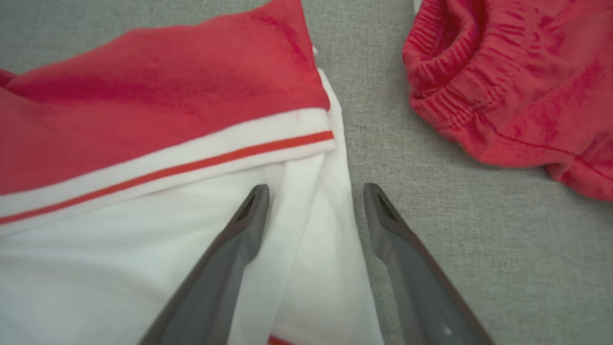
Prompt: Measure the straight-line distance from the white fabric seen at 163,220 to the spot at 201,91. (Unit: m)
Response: 0.060 m

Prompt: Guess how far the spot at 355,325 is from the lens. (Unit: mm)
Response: 95 mm

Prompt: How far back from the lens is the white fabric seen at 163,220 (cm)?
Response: 10.3 cm

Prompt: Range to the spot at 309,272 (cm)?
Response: 9.7 cm

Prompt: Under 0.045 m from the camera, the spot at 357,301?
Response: no

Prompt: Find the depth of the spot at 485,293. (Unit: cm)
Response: 10.4 cm

